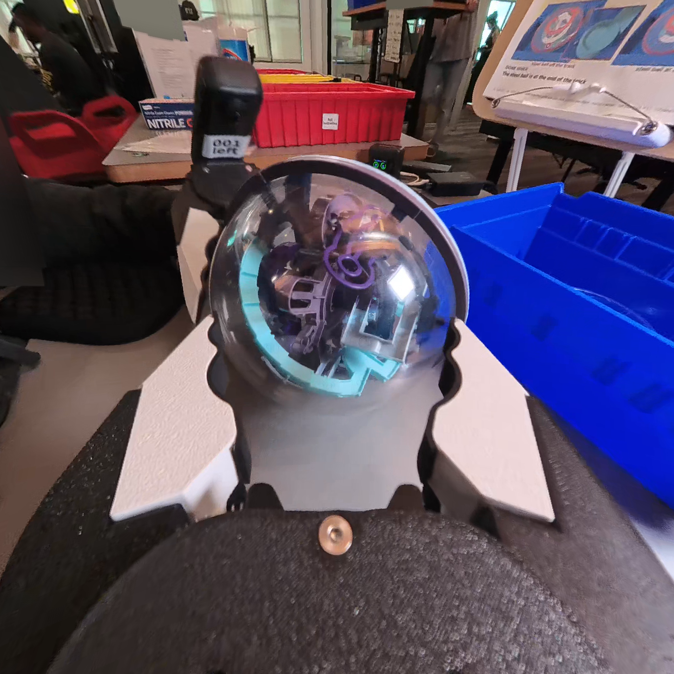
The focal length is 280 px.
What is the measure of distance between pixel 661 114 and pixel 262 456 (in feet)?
1.584

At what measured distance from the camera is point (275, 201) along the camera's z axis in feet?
0.465

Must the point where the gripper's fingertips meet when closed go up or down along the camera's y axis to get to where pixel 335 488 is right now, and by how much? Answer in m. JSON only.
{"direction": "down", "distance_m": 0.116}

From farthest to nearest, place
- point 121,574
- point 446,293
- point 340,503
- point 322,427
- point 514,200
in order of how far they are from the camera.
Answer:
1. point 514,200
2. point 322,427
3. point 340,503
4. point 446,293
5. point 121,574

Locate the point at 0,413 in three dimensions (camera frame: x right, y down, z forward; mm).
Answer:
(-259, 59, 218)

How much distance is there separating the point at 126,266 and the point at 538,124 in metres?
0.551

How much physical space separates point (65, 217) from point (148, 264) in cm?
9.3

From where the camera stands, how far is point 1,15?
377.0 centimetres

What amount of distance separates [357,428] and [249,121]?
0.262 meters

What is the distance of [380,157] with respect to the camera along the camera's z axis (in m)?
0.637

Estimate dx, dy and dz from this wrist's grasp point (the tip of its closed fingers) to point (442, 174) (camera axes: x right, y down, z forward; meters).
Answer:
(0.227, -0.334, 0.455)

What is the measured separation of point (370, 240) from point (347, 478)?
0.513 ft

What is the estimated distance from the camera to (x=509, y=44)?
0.385m

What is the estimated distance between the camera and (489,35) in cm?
404.5

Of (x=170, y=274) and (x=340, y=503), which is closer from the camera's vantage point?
(x=340, y=503)

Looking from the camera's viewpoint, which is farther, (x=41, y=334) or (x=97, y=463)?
(x=41, y=334)

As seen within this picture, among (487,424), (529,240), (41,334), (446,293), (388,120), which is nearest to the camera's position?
(487,424)

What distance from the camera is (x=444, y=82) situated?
299.5cm

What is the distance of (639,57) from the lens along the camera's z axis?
29.0cm

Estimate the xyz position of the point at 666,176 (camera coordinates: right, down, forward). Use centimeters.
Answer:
(155.4, -75.8, 133.2)

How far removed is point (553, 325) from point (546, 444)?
175 millimetres

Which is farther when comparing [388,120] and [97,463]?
[388,120]

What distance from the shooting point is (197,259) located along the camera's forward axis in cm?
22.2

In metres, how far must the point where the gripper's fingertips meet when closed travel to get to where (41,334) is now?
0.315

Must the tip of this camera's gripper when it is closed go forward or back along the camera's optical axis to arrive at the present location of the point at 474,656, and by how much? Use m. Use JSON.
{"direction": "back", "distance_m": 0.115}

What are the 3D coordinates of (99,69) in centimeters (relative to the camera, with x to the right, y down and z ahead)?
(-181.3, -204.1, 215.9)

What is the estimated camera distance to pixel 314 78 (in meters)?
0.978
